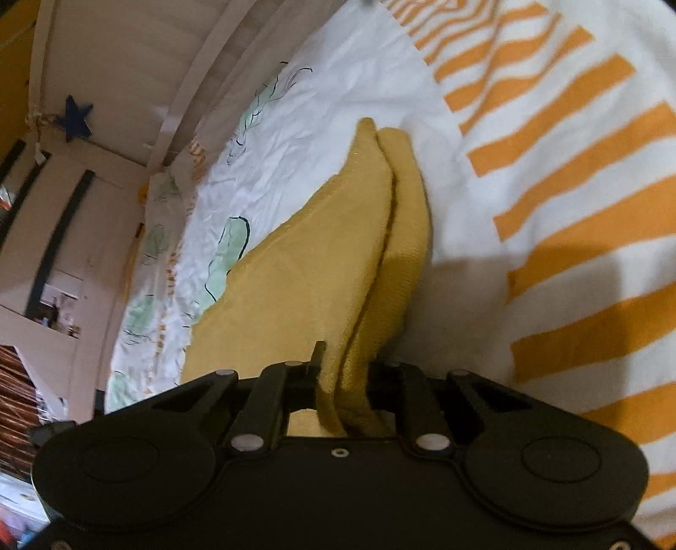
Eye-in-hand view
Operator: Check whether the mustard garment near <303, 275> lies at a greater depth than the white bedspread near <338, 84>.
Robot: No
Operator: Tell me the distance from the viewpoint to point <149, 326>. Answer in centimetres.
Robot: 80.3
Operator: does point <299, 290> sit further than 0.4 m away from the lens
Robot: No
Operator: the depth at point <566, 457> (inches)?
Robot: 1.7
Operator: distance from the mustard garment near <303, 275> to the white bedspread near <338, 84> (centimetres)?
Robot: 22.5
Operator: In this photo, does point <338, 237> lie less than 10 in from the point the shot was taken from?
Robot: Yes
